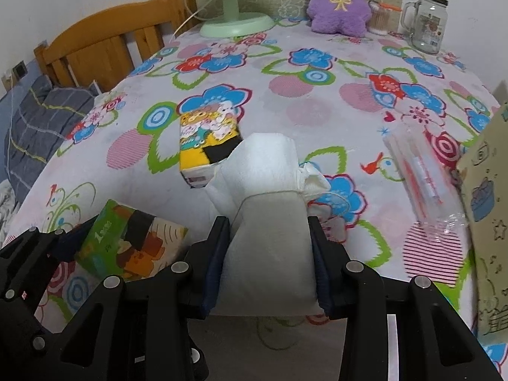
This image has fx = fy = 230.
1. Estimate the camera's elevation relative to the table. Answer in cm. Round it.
14
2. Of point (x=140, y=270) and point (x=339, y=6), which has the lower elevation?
point (x=140, y=270)
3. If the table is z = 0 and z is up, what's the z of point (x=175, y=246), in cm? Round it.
3
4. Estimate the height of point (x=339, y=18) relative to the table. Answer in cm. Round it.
4
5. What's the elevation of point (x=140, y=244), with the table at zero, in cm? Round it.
3
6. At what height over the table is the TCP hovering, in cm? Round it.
2
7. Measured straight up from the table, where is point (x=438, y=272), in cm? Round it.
0
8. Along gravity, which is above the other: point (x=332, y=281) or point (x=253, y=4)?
point (x=332, y=281)
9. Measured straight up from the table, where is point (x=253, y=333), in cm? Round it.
0
